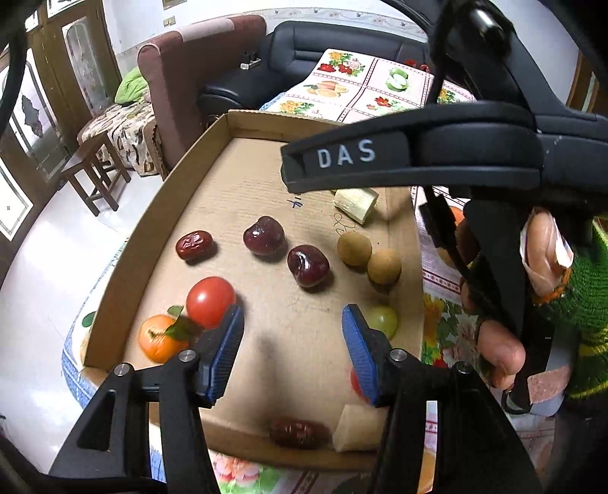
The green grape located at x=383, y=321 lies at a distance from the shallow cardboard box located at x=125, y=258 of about 18.8 centimeters.
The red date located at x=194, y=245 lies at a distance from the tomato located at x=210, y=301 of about 5.4 centimeters.
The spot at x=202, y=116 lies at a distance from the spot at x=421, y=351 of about 146.7 centimeters.
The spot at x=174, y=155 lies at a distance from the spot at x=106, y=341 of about 143.3 centimeters.
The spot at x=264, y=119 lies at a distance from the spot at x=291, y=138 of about 4.0 centimeters.
